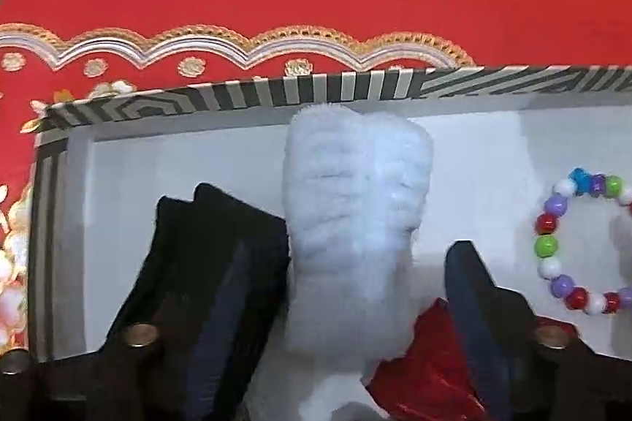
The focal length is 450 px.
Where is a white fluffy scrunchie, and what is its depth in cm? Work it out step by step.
Location: (356, 172)
Endpoints: (343, 364), (361, 114)
Span in pixels = √((361 − 343)² + (364 − 114)²) = 251 px
True span ≈ 8.2 cm
Distance from the camera = focal length × true span ÷ span in pixels = 450 × 8.2 ÷ 251 = 14.7 cm
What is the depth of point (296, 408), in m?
0.147
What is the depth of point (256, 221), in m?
0.155
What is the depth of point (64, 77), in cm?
19.3
